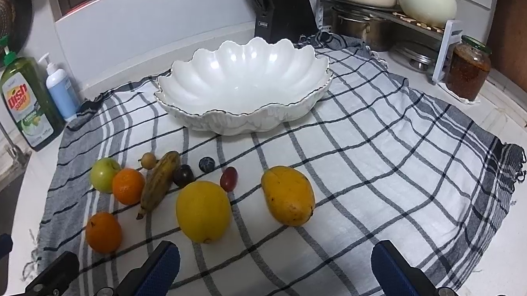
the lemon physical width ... 53 mm
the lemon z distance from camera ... 206 mm
